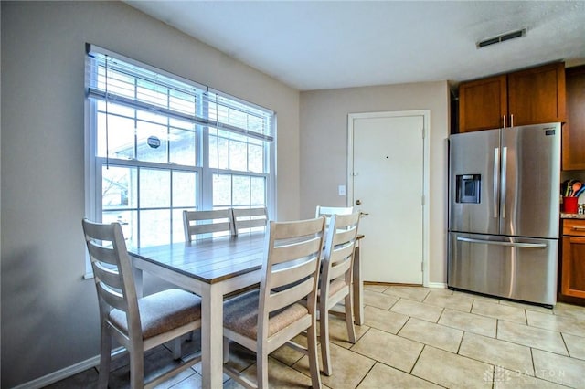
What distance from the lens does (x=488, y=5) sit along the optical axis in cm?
179

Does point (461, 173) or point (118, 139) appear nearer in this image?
point (118, 139)

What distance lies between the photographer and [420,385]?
1459 mm

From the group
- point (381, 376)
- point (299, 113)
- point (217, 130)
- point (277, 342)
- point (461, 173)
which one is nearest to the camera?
point (277, 342)

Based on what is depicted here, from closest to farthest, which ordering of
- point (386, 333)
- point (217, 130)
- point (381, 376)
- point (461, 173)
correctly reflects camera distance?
point (381, 376), point (386, 333), point (217, 130), point (461, 173)

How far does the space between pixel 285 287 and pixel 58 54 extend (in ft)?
6.51

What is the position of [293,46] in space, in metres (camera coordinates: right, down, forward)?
(0.01, -1.31, 2.32)

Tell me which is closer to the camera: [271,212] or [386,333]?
[386,333]

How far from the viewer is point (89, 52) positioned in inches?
63.2

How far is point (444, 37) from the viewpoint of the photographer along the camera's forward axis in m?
2.17

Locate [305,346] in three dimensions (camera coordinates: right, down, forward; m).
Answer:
(0.09, 1.07, 1.84)

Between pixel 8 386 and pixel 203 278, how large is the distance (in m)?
1.34

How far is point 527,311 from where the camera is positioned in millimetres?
2393

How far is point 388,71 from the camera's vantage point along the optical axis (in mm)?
2783

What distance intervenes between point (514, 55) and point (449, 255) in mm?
2071

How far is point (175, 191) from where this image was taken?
6.98ft

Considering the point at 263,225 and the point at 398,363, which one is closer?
the point at 398,363

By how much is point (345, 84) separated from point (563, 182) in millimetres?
2631

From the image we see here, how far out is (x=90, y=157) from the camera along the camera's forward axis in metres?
1.65

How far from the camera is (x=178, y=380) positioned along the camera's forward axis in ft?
4.99

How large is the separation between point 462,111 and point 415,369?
107 inches

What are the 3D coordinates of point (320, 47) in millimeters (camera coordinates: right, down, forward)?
(247, -1310, 2326)

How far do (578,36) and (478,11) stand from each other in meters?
1.06
